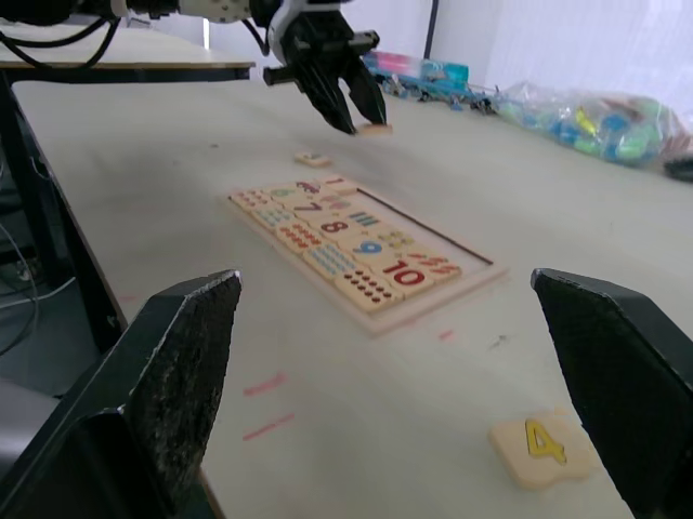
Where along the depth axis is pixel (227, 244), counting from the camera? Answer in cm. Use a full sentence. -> Measured from the camera, pixel (227, 244) is 28.7 centimeters away.
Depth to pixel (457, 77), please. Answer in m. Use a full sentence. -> Measured from the camera, pixel (457, 77) is 0.869 meters away.
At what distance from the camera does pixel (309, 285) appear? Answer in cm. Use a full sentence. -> The camera is separated from pixel (309, 285) by 25.3 centimeters.
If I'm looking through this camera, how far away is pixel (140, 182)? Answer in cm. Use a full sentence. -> The camera is separated from pixel (140, 182) by 36.5 centimeters.
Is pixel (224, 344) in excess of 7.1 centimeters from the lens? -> yes
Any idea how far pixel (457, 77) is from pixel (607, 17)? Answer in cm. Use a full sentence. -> The distance of pixel (457, 77) from pixel (607, 17) is about 28.5 centimeters.
